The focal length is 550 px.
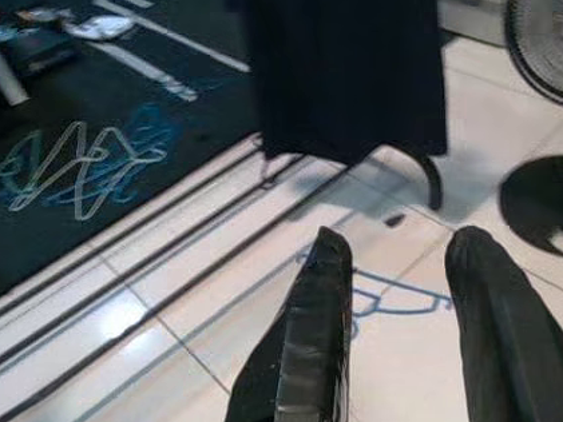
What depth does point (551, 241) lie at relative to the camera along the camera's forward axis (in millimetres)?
1005

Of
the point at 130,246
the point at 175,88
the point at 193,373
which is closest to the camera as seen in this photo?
the point at 193,373

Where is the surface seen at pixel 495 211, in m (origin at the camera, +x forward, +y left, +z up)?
(1.096, -0.441, -0.002)

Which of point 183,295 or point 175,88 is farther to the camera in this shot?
point 175,88

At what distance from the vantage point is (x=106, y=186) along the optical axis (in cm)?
140.9

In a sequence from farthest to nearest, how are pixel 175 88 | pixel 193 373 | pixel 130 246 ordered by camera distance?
pixel 175 88 → pixel 130 246 → pixel 193 373

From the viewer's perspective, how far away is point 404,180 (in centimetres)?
121.9

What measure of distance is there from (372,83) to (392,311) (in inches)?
15.82

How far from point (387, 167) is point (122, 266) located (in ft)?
2.032

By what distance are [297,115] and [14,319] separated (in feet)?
2.273

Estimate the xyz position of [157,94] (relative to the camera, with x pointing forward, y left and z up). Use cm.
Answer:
(169.6, 36.5, 34.8)

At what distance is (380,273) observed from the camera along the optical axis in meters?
1.040

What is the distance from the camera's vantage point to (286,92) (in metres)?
1.018

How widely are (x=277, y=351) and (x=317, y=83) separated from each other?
0.932 metres

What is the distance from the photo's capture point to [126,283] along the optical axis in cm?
116.9

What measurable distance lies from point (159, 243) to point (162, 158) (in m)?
0.298

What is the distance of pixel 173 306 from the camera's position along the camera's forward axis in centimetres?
109.7

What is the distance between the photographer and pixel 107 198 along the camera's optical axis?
1376 millimetres

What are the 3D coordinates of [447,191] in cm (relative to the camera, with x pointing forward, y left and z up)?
(116.7, -36.0, 4.1)

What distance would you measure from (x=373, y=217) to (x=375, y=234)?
0.169 ft

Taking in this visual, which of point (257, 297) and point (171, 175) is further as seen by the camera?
point (171, 175)

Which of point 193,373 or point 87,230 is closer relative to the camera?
point 193,373

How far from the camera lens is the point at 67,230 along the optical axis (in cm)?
131.6
